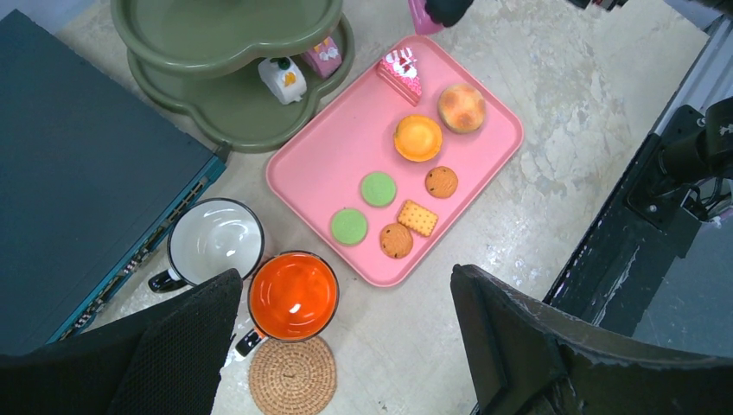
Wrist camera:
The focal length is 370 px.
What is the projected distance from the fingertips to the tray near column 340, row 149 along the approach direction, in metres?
0.303 m
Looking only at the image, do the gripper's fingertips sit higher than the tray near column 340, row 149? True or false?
false
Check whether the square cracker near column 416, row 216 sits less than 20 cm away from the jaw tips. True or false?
false
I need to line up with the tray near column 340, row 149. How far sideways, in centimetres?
3.3 cm to the left
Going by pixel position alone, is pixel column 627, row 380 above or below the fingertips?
below
